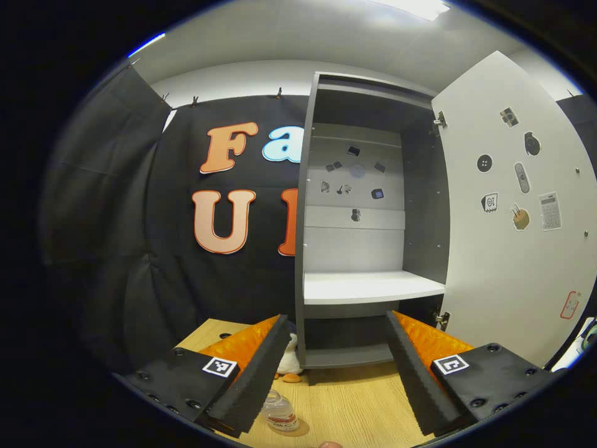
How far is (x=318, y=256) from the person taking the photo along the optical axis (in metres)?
0.638

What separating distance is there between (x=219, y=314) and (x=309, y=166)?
0.842m

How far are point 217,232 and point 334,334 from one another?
0.635 metres

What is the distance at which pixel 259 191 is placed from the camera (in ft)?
2.609

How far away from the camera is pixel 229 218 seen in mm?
803

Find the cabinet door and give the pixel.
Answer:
(518, 205)

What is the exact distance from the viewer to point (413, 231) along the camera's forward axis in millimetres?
550

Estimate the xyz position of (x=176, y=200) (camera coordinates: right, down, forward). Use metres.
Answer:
(-0.609, -0.129, 0.843)

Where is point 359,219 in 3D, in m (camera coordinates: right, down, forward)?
(0.198, -0.018, 0.623)

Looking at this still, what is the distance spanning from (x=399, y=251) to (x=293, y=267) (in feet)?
1.332

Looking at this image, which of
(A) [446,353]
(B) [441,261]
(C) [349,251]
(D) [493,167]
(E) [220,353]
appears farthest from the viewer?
(C) [349,251]

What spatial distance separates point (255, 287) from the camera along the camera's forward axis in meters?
0.788

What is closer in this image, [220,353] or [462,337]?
[220,353]

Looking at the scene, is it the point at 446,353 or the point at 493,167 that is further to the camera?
the point at 493,167

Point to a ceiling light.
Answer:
(416, 7)

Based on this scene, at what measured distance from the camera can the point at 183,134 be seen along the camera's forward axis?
2.830ft

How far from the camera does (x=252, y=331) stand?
11.7 cm

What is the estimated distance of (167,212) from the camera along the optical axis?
83.9cm

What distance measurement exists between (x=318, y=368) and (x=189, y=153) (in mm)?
1105
